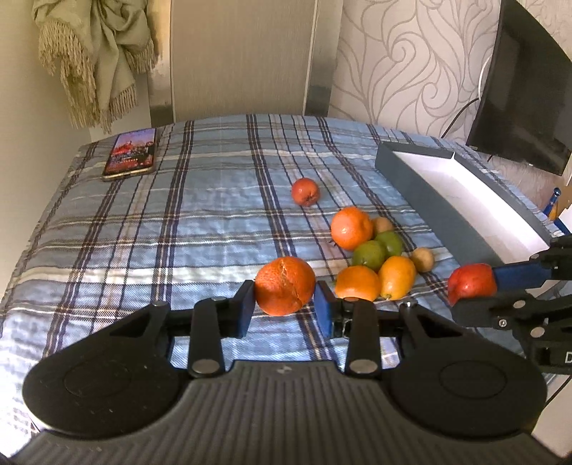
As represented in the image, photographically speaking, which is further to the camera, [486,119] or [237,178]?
[486,119]

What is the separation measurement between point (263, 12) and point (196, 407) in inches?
22.81

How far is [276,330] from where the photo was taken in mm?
169

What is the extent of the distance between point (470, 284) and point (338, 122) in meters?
0.404

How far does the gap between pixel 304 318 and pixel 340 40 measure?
59.3 cm

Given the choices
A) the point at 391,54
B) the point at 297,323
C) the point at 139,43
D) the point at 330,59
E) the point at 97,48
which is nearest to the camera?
the point at 297,323

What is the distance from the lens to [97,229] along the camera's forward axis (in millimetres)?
228

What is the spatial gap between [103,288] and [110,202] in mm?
127

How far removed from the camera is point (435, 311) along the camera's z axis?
0.607 ft

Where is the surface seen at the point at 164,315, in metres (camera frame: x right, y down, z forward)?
(-0.043, 0.032, 0.084)

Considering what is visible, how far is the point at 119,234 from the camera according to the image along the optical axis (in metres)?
0.226

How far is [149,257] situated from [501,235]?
426mm

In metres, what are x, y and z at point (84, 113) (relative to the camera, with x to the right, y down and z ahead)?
(-0.366, -0.204, 0.353)

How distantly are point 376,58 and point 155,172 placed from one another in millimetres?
557

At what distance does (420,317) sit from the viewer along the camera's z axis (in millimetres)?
83

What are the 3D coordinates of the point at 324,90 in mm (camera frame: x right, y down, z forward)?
(85, -288, 519)

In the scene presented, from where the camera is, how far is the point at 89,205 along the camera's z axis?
0.841 feet

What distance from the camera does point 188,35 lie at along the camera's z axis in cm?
40.6

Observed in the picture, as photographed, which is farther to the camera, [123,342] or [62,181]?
[62,181]

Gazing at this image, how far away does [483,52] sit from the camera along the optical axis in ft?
1.665

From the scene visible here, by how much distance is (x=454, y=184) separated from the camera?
0.375m

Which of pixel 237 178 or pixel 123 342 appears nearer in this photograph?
pixel 123 342

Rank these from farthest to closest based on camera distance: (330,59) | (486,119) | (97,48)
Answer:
(486,119), (330,59), (97,48)
